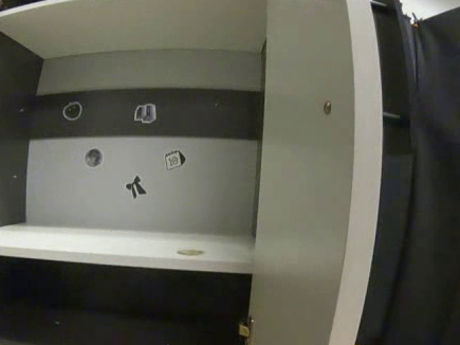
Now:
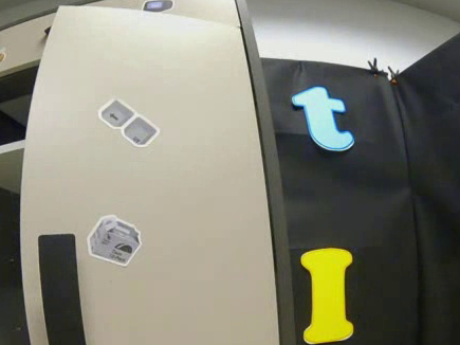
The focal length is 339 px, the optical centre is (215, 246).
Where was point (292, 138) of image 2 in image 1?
hidden
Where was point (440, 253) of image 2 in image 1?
[433, 181]
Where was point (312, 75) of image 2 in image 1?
hidden
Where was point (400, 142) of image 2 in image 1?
[412, 76]
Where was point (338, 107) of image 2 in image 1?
hidden
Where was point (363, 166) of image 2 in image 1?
hidden
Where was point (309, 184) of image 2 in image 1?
hidden
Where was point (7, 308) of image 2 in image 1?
[10, 156]
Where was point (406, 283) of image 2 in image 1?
[396, 205]
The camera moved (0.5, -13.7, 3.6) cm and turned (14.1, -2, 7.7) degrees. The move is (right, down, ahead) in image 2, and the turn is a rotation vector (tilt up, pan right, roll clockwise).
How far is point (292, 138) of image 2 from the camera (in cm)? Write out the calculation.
Same point in image 1: hidden, so can't triangulate
Depth by eye ≈ 112.7 cm
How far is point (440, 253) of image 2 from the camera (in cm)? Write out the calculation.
Same point in image 1: (433, 181)
Lens distortion: too large to triangulate
Depth by eye ≈ 96.5 cm
